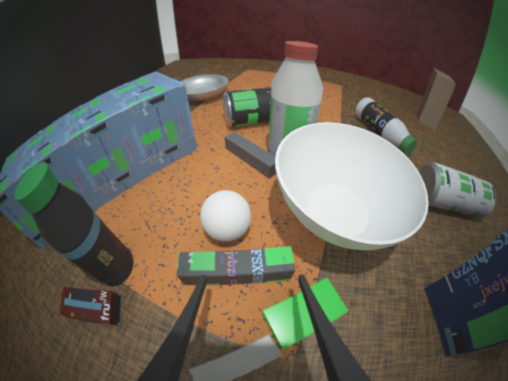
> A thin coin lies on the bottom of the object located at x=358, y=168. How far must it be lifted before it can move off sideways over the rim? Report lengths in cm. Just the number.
5.6
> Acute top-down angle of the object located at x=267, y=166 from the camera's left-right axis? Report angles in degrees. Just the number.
46
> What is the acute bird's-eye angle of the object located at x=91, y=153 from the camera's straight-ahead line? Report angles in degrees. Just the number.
47
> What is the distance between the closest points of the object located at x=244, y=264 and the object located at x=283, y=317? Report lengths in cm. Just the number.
1.4
